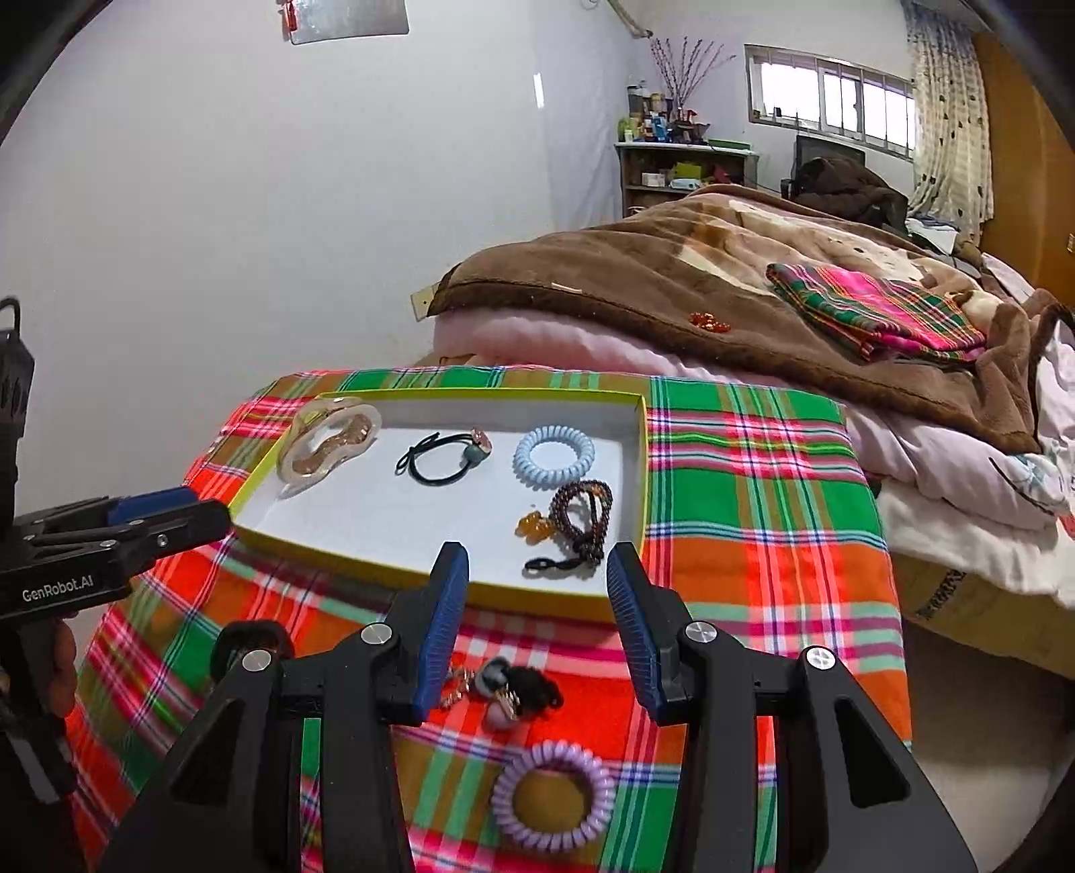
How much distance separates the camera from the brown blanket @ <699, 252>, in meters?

approximately 0.604 m

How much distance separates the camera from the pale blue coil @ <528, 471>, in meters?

approximately 0.264 m

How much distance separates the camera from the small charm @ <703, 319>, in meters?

approximately 0.469 m

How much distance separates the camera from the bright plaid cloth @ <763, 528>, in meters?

approximately 0.216 m

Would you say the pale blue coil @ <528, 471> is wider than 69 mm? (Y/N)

N

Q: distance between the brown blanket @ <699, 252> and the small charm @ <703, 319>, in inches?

approximately 9.0 in

